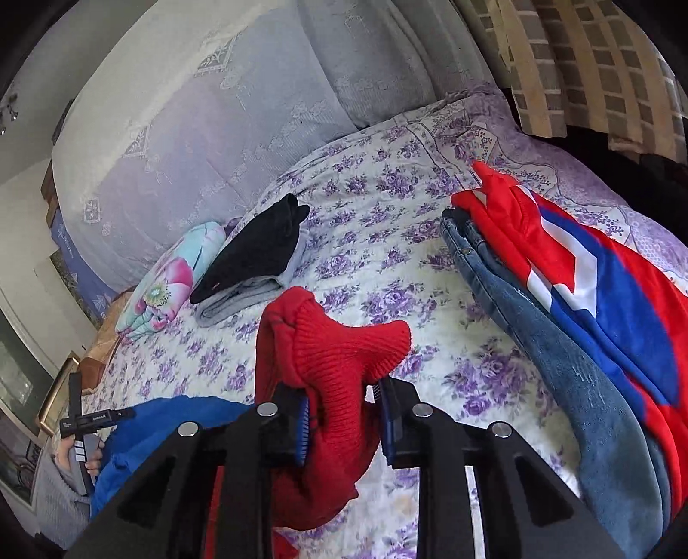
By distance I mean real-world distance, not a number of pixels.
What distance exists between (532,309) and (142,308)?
86.5 cm

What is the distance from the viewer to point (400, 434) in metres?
0.07

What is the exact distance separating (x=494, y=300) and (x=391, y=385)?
14.7 cm

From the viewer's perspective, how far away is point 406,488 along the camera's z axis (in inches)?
5.85

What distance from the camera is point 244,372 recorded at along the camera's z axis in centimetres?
33.6

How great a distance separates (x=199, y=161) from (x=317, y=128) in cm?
43.9

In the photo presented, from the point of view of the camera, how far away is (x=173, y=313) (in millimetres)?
621

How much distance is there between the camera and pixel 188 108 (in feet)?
1.98

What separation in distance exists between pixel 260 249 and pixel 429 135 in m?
0.44

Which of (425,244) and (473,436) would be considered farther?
(425,244)

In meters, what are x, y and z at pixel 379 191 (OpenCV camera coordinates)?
(0.076, -0.233, 0.574)

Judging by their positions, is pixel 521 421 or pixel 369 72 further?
pixel 369 72

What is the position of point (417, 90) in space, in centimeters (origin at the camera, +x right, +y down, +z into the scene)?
(19.6, -55.5, 54.5)

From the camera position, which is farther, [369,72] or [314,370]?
[369,72]

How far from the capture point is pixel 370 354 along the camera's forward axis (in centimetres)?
9.5

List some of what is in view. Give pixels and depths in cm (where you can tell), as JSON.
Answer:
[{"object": "red ribbed cuff", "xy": [336, 344], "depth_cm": 9.1}, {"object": "red-blue garment", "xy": [602, 280]}]

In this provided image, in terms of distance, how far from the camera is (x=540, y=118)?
0.26 m

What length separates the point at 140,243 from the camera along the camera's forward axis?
0.91m
